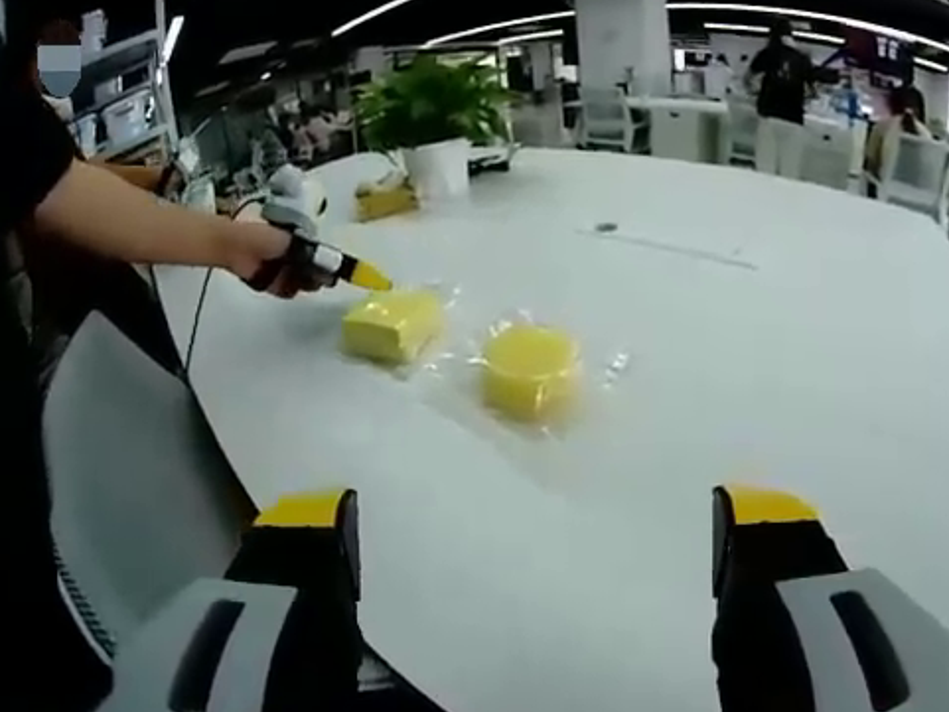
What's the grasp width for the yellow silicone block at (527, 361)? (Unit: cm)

Maybe 7.5 centimetres.

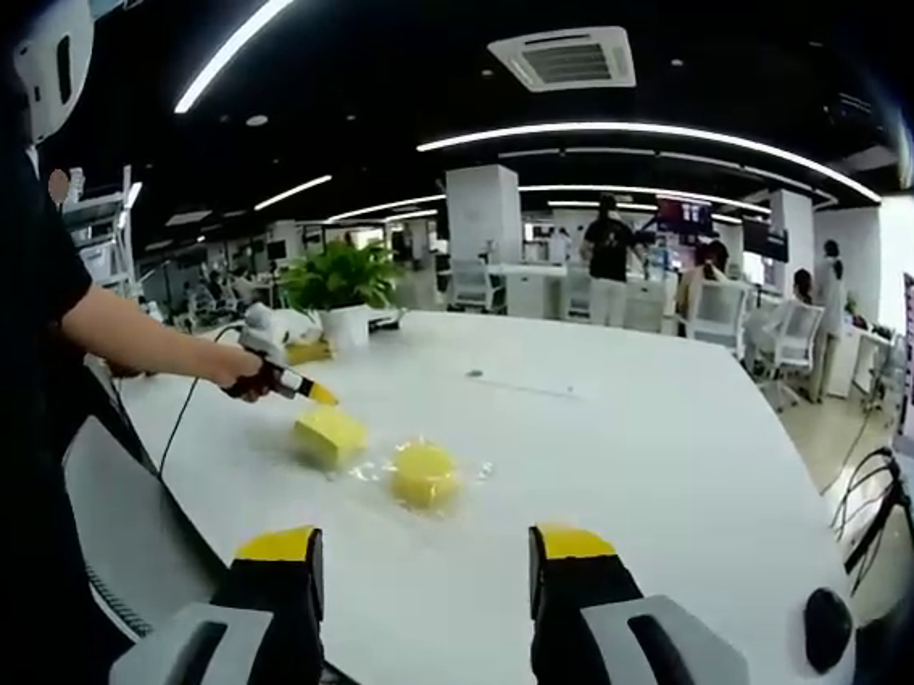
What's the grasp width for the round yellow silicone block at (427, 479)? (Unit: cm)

Maybe 7.4 centimetres.

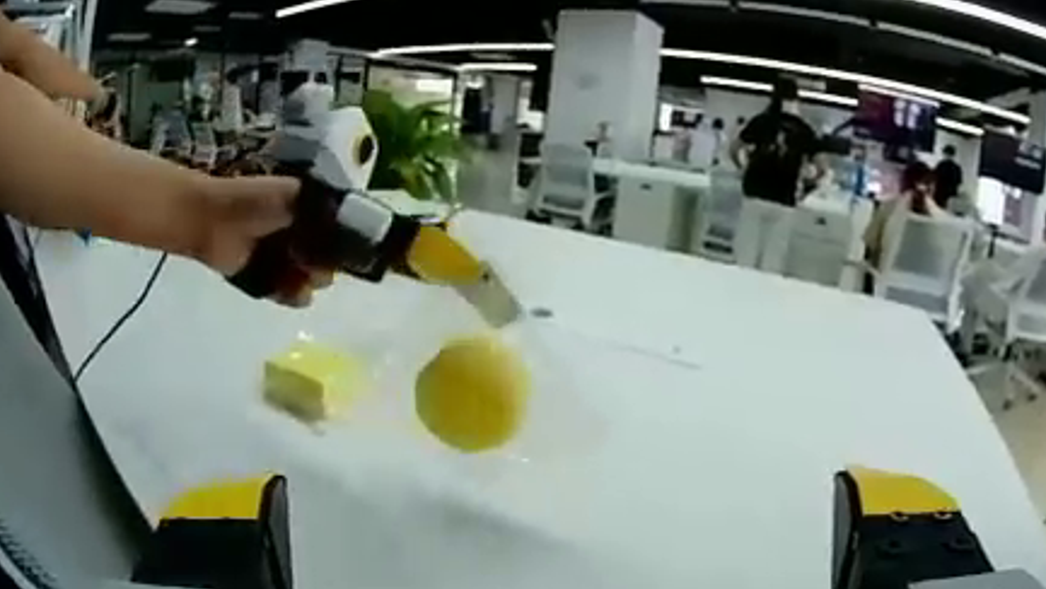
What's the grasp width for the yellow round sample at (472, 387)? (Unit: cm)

Maybe 6.7 centimetres.

